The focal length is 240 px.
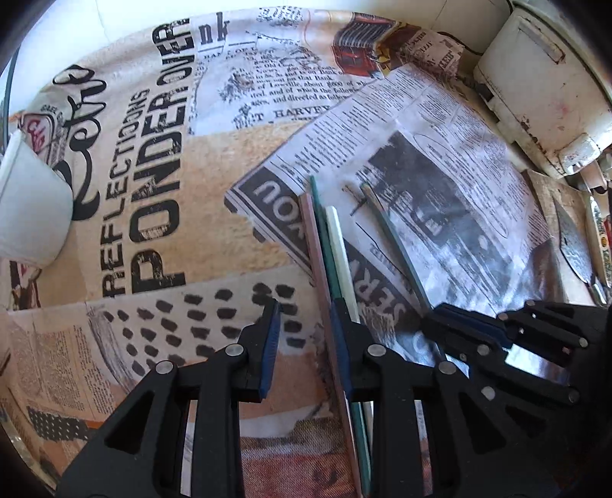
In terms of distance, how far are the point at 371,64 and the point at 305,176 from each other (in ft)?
0.637

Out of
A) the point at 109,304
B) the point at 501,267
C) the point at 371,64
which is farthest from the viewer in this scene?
the point at 371,64

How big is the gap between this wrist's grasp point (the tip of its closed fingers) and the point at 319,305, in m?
0.008

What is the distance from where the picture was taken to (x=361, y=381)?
68mm

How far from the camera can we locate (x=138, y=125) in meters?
0.149

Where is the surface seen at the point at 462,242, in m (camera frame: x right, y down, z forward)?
(0.123, -0.003, 0.156)

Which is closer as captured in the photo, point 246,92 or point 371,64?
point 246,92

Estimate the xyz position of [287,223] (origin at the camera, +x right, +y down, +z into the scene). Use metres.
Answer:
(-0.012, -0.014, 0.142)

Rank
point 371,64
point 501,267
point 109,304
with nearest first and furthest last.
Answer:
point 109,304 < point 501,267 < point 371,64

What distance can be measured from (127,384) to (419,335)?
196 millimetres

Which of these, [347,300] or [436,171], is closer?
[347,300]

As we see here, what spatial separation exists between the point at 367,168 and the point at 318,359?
0.131 m

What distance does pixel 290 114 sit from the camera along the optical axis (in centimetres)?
16.7

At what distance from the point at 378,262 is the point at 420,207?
0.057 metres

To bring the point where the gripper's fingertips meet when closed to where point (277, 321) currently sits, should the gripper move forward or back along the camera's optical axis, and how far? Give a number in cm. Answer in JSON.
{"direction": "back", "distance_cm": 2.2}

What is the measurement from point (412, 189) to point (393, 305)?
0.285 ft

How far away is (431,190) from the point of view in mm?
163

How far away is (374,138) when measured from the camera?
170 mm

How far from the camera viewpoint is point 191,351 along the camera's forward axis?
0.114 metres

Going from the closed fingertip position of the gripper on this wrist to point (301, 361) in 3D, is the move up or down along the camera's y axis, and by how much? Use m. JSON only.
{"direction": "down", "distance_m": 0.029}

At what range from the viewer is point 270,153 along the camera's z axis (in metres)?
0.155

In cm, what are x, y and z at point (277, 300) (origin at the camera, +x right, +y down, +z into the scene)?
(-1.5, 2.7, 11.7)

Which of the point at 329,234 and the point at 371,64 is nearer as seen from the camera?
the point at 329,234

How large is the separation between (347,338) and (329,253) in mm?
60

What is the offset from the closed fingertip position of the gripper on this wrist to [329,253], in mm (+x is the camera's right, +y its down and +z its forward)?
(14, -31, 7)

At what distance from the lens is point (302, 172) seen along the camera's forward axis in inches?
6.00

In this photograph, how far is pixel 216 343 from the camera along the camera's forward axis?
0.118 m
